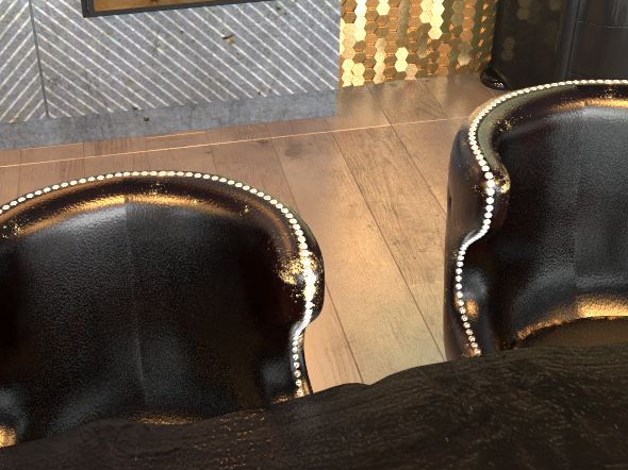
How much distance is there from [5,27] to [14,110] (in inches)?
12.9

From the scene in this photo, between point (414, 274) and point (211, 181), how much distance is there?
168 centimetres

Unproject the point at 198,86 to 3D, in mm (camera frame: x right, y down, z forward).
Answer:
(-430, -554, 3479)

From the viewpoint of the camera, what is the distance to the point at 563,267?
1628mm

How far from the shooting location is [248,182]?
332 centimetres

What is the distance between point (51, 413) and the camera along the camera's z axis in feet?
4.39

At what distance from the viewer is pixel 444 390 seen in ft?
4.04

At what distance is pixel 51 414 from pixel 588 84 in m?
0.98

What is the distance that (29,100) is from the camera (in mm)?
3353

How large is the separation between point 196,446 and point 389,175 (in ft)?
7.56

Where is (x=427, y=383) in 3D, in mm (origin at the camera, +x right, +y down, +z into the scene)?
(143, 189, 1242)

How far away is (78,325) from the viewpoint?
1.33 m

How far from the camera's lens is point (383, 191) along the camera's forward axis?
3.28 m

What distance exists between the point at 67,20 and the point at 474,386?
243 cm

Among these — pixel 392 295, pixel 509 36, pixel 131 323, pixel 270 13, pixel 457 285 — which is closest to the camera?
pixel 131 323

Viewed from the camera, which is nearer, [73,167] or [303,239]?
[303,239]

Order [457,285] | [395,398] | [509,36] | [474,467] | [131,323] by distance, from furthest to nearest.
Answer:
1. [509,36]
2. [457,285]
3. [131,323]
4. [395,398]
5. [474,467]

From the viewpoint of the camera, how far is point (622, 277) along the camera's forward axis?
1.64 m

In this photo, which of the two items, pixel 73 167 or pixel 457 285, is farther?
pixel 73 167

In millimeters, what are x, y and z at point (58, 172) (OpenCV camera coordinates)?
(-928, -224, 3353)

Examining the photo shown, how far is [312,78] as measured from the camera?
11.7 feet

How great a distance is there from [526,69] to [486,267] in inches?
89.1

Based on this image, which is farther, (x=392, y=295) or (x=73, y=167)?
(x=73, y=167)
